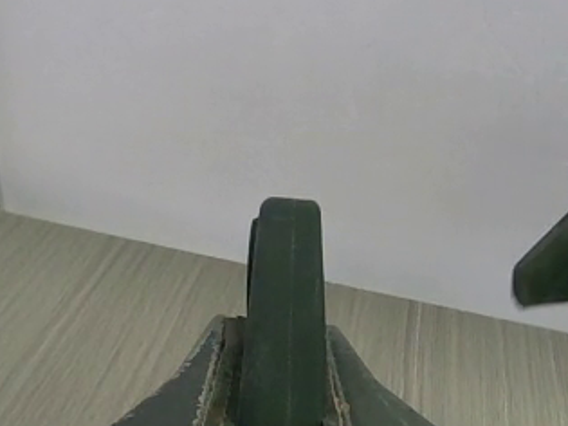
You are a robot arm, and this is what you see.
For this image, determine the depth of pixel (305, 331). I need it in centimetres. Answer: 11.0 cm.
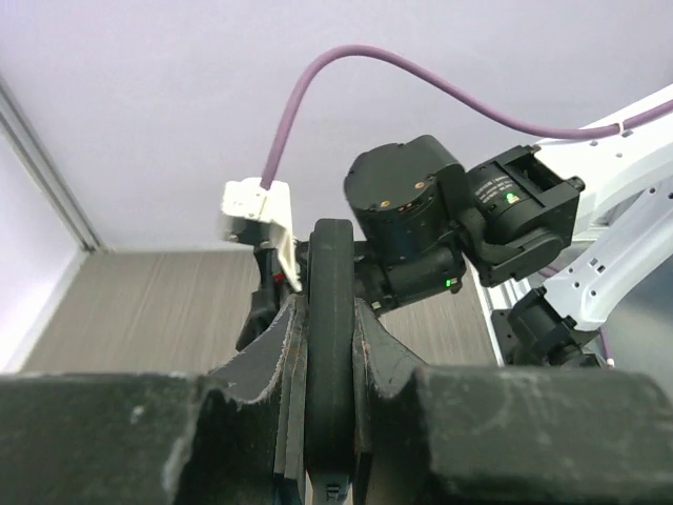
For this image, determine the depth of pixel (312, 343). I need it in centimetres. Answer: 10.3 cm.
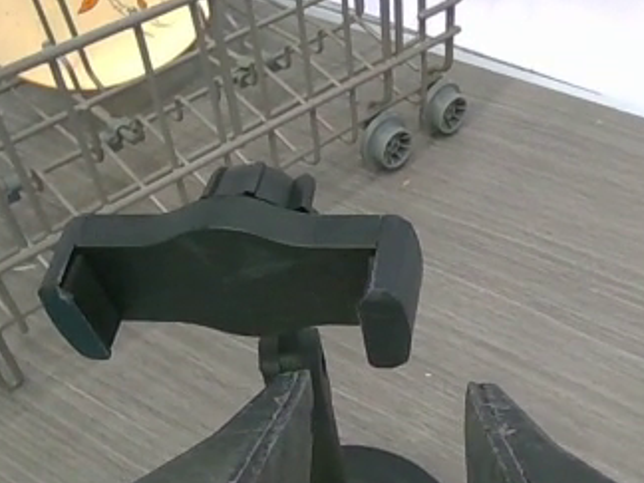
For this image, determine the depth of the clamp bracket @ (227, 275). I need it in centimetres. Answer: 16.9 cm.
